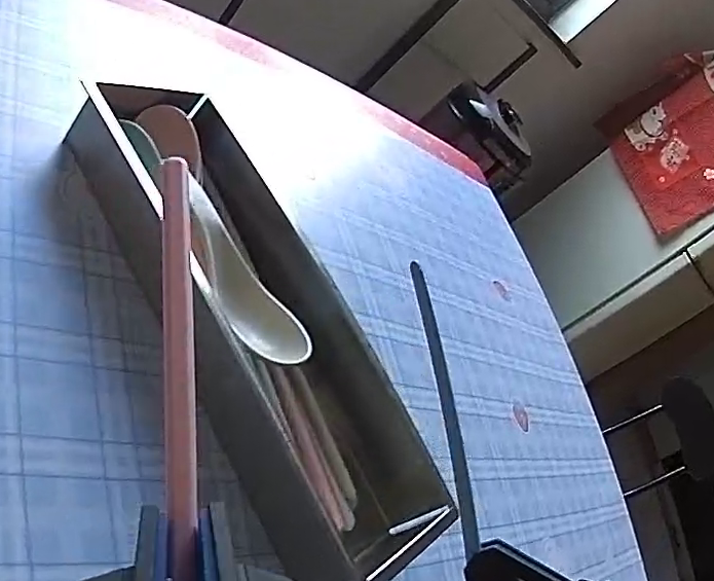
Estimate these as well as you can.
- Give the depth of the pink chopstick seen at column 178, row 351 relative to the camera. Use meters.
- 0.14 m
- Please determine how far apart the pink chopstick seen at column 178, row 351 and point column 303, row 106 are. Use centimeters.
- 46 cm
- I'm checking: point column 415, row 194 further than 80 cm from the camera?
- Nope
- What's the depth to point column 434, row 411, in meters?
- 0.43 m
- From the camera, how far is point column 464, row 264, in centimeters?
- 61 cm
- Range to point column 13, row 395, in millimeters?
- 216 mm
